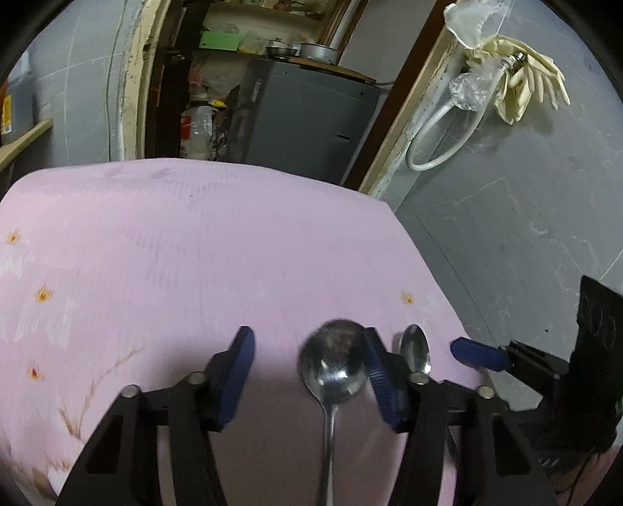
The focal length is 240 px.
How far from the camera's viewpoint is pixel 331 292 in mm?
159

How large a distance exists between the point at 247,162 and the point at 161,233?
84.0cm

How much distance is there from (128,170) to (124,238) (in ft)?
0.271

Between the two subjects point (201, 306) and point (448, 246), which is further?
point (448, 246)

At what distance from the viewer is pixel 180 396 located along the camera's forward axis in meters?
0.062

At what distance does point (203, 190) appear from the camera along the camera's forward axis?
6.61 inches

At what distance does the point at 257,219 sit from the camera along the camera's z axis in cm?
17.3

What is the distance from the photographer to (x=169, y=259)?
12.6cm

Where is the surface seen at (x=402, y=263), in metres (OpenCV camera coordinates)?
(0.089, -0.007, 0.213)

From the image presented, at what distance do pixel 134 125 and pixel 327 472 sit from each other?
2.053ft

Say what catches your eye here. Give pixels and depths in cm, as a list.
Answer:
- spoon (335, 370): 9.9 cm

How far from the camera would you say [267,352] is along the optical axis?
0.385 feet

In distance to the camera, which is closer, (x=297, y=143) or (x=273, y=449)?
(x=273, y=449)

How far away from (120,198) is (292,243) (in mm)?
139

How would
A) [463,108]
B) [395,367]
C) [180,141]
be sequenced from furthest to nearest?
[180,141] > [463,108] > [395,367]

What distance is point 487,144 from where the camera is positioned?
1.406 ft

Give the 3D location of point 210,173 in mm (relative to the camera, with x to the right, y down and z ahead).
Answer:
(-84, -84, 183)

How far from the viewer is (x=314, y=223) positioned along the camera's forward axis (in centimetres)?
19.7
